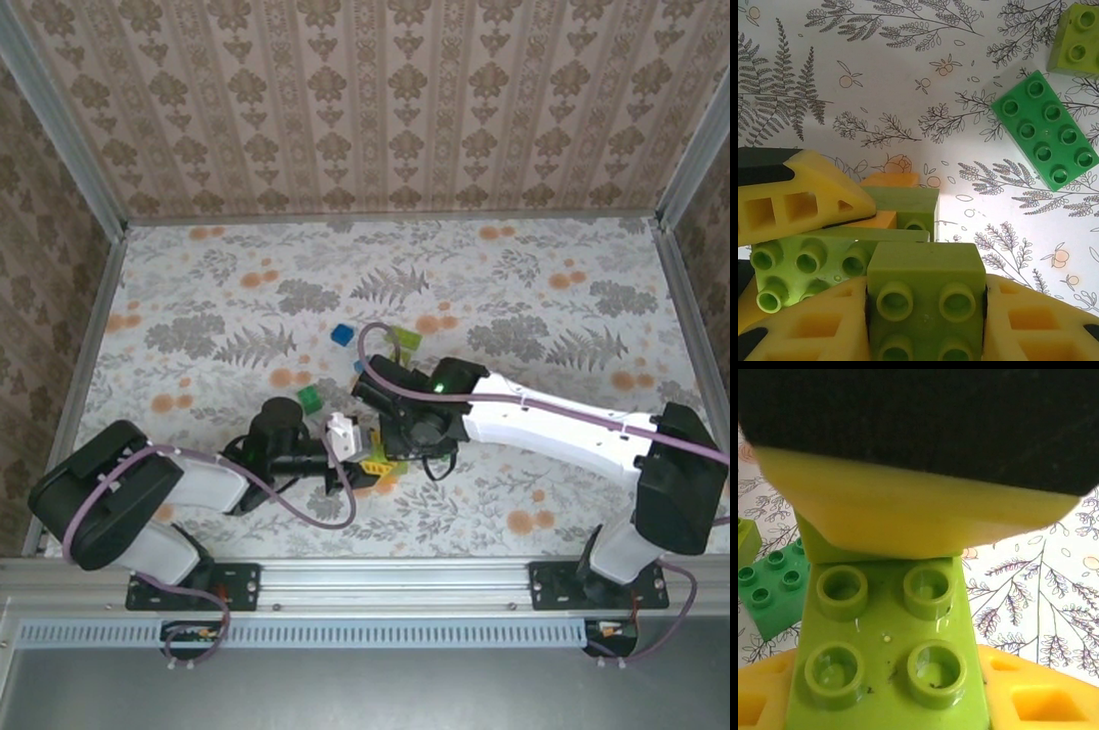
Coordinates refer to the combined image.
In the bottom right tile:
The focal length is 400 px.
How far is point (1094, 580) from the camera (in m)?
0.205
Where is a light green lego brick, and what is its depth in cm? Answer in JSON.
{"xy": [881, 685], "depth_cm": 6.3}
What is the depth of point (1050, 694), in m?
0.070
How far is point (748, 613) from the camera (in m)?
0.180
